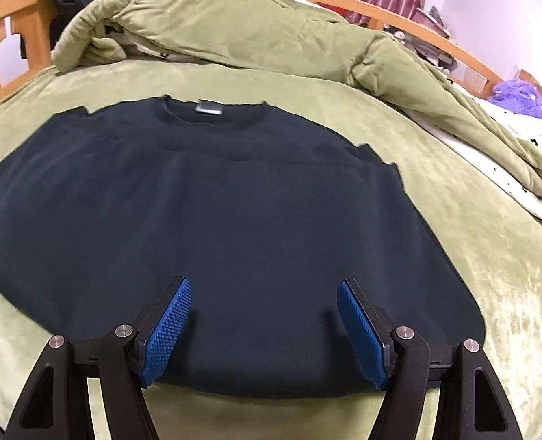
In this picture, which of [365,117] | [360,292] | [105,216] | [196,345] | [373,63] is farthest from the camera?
[373,63]

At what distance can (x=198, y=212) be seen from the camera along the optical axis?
20.3cm

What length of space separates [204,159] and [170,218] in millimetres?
81

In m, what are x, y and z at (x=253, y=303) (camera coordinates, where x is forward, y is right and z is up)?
(0.157, -0.011, -0.054)

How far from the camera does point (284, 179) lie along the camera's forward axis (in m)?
0.240

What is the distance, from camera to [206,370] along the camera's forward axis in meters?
0.123

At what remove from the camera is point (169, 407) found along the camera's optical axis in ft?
0.382

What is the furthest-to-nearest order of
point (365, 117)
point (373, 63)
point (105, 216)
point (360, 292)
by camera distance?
point (373, 63) > point (365, 117) > point (105, 216) > point (360, 292)

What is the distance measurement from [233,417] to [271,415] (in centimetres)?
2.4

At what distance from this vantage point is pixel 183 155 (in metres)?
0.247

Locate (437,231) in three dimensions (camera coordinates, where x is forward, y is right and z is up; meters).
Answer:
(0.259, 0.204, -0.015)

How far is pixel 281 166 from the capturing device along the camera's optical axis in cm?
26.0

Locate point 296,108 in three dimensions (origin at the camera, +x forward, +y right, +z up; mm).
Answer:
(395, 45, 189)

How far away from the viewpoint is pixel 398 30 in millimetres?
1252

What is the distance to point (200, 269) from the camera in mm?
170

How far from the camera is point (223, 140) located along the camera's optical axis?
0.274 meters

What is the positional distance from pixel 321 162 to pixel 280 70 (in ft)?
1.193

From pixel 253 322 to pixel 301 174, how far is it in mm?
158

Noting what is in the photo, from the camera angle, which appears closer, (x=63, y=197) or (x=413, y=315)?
(x=413, y=315)

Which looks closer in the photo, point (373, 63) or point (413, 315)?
point (413, 315)

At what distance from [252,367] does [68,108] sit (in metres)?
0.527

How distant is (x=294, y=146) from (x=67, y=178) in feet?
0.887

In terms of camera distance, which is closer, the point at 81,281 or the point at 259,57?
the point at 81,281
